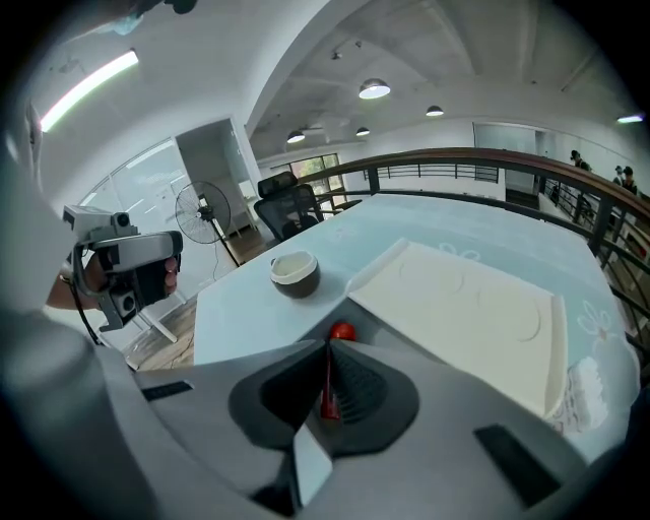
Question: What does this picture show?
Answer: A gripper holds a red object over a table with a cup and a tray on it, in a bright room with a railing, a chair and a fan.

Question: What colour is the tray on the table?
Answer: The tray is white.

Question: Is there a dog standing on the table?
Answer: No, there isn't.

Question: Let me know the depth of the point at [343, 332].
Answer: 0.178 m or so.

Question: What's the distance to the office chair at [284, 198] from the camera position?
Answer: Looks like 1.212 m.

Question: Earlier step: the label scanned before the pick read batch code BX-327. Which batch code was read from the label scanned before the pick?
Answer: BX-327

